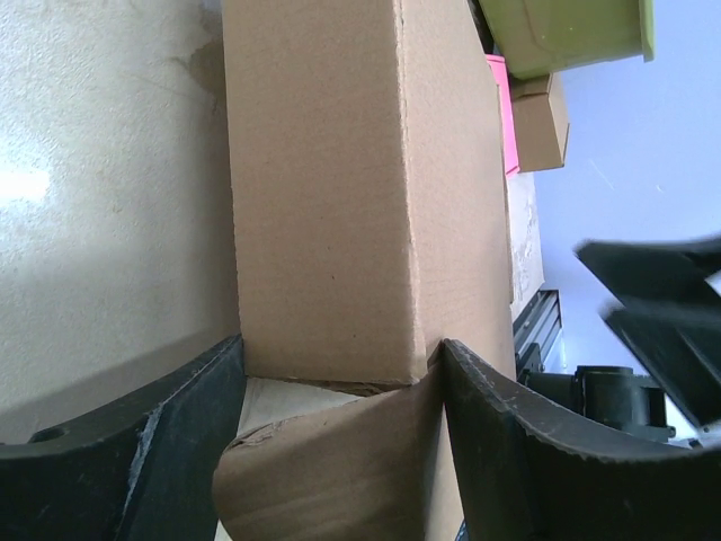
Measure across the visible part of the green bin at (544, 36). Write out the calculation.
Actual size ≈ 15.4 cm
Edges: (495, 39), (653, 39)
Apparent size = 653 - 495 = 158 px
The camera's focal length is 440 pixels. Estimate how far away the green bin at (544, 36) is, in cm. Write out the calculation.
Distance = focal length · actual size / apparent size = 440 · 15.4 / 158 = 42.9 cm
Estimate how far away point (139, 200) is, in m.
0.16
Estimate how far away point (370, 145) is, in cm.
11.9
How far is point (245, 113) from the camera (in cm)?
13.5
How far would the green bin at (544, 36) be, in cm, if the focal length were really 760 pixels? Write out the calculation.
Distance = focal length · actual size / apparent size = 760 · 15.4 / 158 = 74.1 cm
